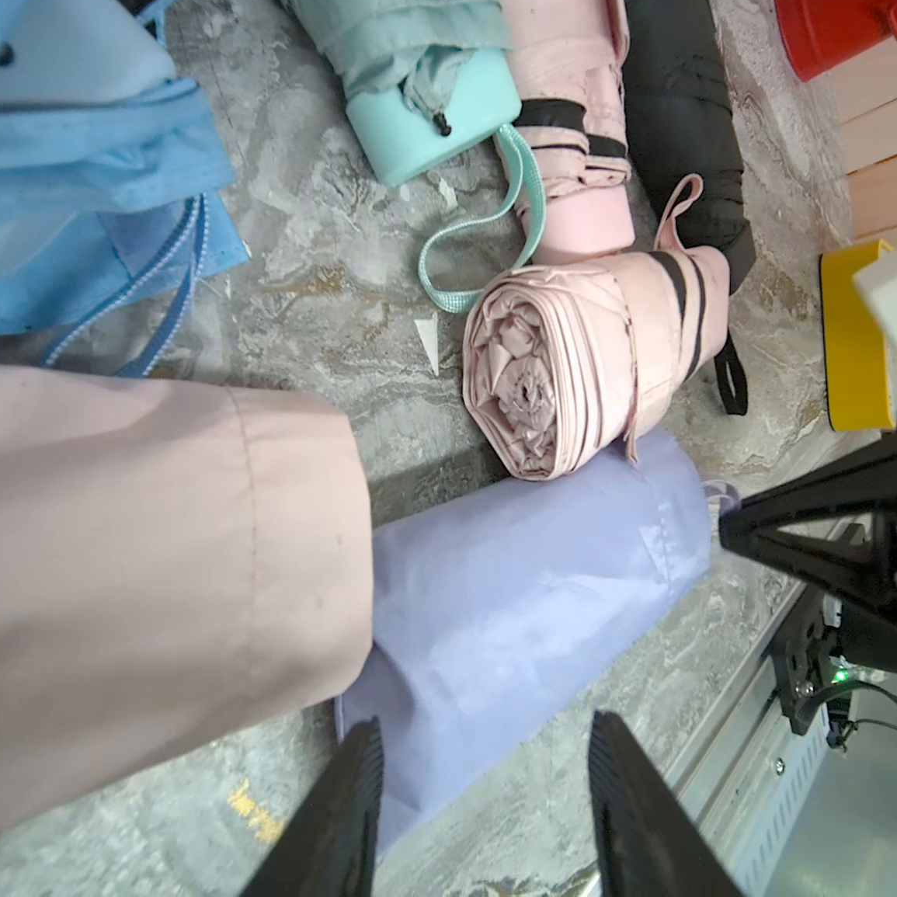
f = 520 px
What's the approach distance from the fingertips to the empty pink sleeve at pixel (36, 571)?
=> 0.6 cm
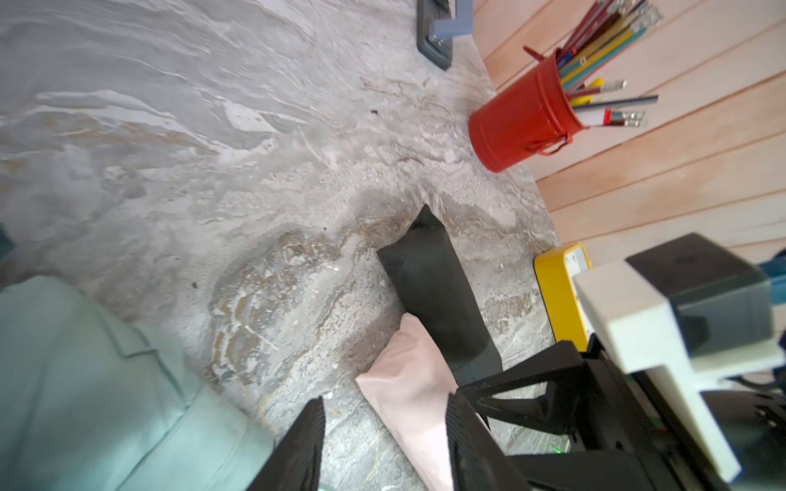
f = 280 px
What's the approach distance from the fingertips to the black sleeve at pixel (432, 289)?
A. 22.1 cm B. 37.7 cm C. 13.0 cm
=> C. 13.0 cm
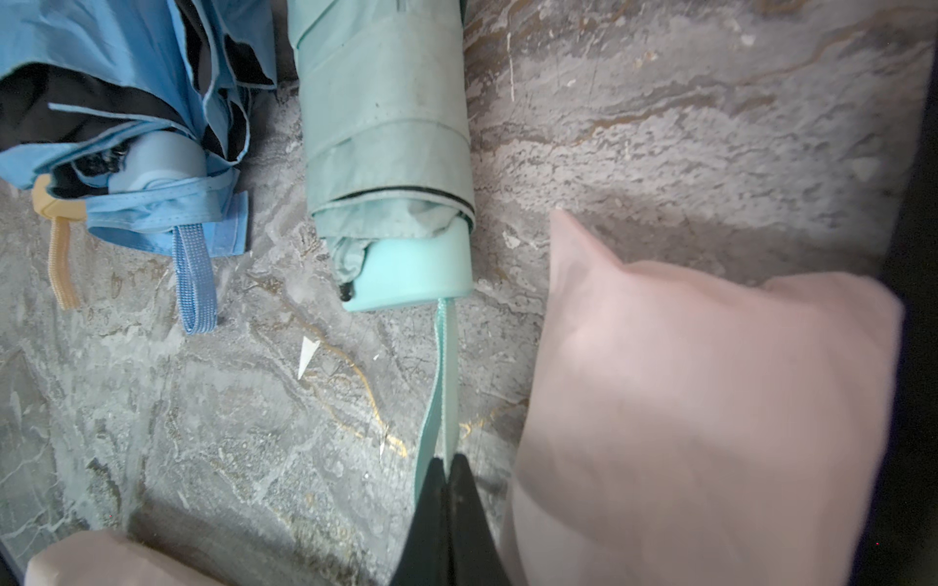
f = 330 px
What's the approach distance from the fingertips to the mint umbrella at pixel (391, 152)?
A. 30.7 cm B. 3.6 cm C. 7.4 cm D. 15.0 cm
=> B. 3.6 cm
